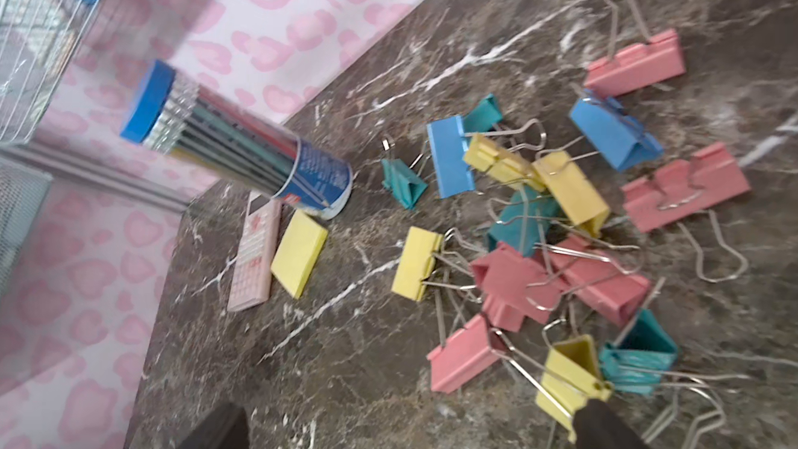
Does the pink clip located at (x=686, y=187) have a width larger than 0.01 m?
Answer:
yes
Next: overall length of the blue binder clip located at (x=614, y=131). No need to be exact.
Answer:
0.05 m
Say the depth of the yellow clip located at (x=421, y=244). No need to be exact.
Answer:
0.32 m
